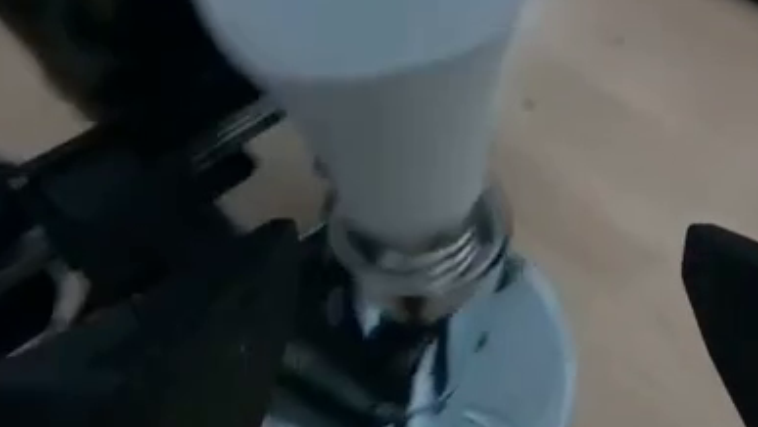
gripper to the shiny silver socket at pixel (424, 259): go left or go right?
Left
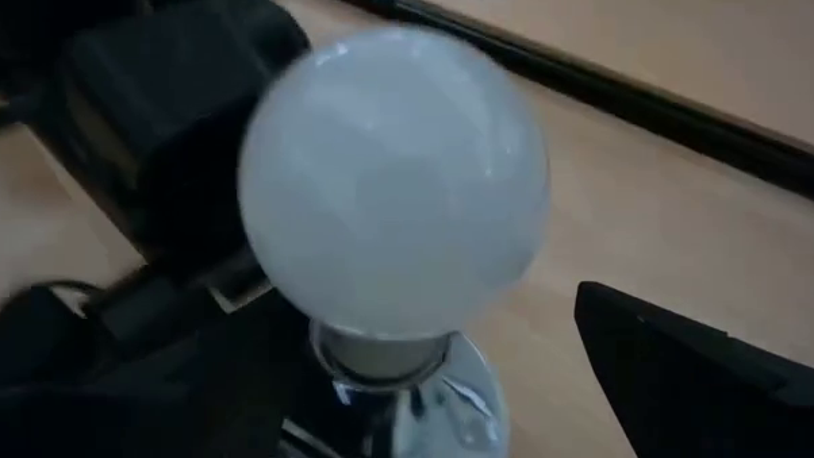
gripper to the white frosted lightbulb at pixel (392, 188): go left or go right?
Left
